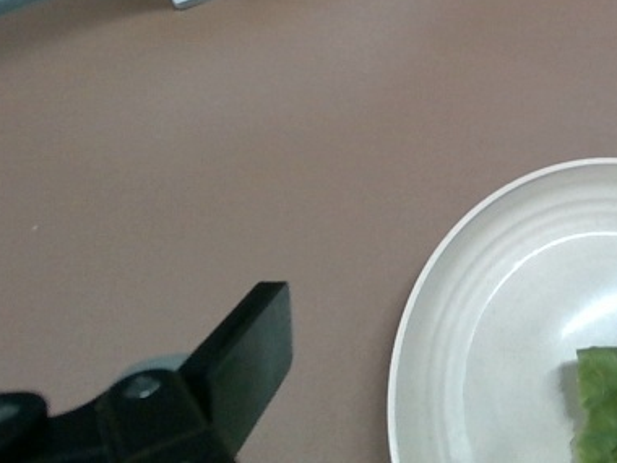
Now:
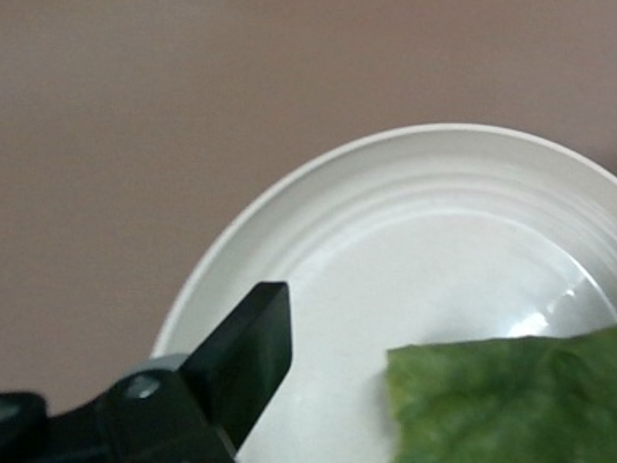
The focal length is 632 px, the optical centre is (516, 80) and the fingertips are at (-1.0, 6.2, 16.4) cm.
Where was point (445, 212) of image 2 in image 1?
[607, 232]
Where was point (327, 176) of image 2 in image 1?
[514, 198]
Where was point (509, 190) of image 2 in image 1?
out of view
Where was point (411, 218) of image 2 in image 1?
[581, 236]
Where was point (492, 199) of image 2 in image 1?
out of view
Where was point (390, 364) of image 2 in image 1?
[580, 362]
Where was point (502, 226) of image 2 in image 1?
out of view
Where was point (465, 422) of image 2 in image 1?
out of view
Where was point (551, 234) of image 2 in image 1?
out of view
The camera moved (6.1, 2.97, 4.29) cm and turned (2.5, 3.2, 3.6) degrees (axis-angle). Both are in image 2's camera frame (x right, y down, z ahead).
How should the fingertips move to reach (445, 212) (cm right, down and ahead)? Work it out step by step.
Match in image 1: (607, 232)
Lens distortion: small
Without the rotation = (607, 232) rotated by (-2.5, -3.2, -3.6) degrees = (582, 255)
Disparity in x = 582 - 445 = 137 px
Pixels from centre = 582 - 516 = 66 px
Depth = (focal length * move right - pixels from centre * move ahead) / disparity = (632 * 6.1 - 66 * 4.29) / 137 = (3855.2 - 283.14) / 137 = 3572.06 / 137 = 26.1 cm
Right of the camera = (x - centre x) * depth / focal length = (445 - 516) * 26.1 / 632 = -2.9 cm
Down from the camera = (y - centre y) * depth / focal length = (212 - 80) * 26.1 / 632 = 5.5 cm
Offset = (right, down, depth) - fingertips = (-2.9, 5.5, 26.1) - (-1.0, 6.2, 16.4) = (-1.9, -0.7, 9.7) cm
If I closed now, would that point be between the fingertips? no
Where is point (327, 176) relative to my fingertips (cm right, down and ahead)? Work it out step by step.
Match in image 1: (514, 198)
Lens distortion: small
Without the rotation = (514, 198) rotated by (-2.5, -3.2, -3.6) degrees = (487, 228)
Disparity in x = 487 - 327 = 160 px
Pixels from centre = 487 - 516 = -29 px
Depth = (focal length * move right - pixels from centre * move ahead) / disparity = (632 * 6.1 - (-29) * 4.29) / 160 = (3855.2 - (-124.41)) / 160 = 3979.61 / 160 = 24.9 cm
Right of the camera = (x - centre x) * depth / focal length = (327 - 516) * 24.9 / 632 = -7.4 cm
Down from the camera = (y - centre y) * depth / focal length = (176 - 80) * 24.9 / 632 = 3.8 cm
Offset = (right, down, depth) - fingertips = (-7.4, 3.8, 24.9) - (-1.0, 6.2, 16.4) = (-6.4, -2.4, 8.5) cm
If I closed now, would that point be between the fingertips? no
